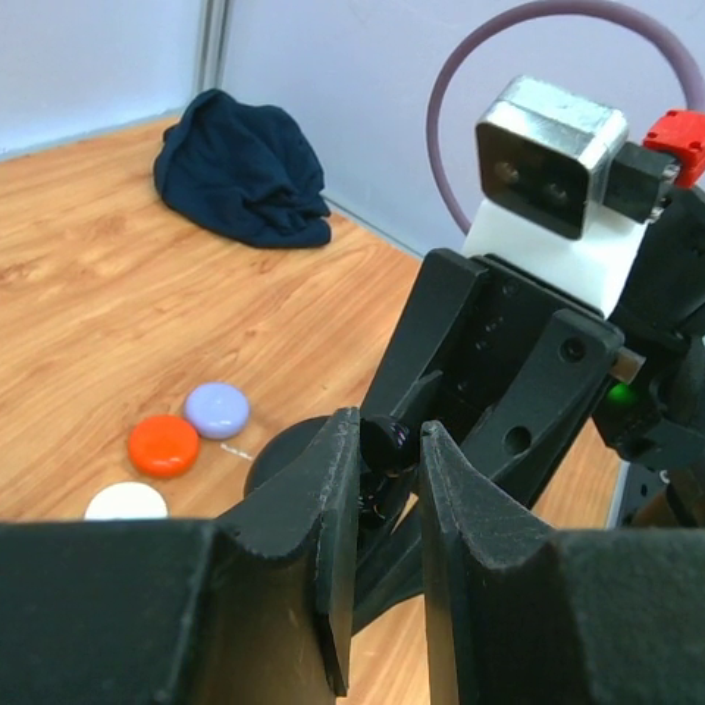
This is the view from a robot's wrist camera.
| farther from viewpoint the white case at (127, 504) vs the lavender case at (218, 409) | lavender case |
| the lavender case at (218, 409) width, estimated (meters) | 0.048 |
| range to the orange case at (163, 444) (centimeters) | 40.7 |
